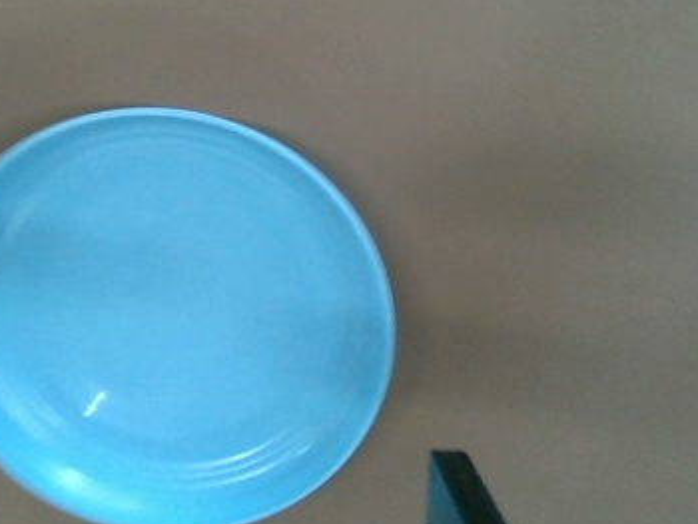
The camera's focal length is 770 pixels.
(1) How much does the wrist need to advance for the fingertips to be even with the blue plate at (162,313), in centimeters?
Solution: About 18.3 cm, forward only.
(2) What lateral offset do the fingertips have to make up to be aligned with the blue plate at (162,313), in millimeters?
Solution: Looks like 32 mm to the left.
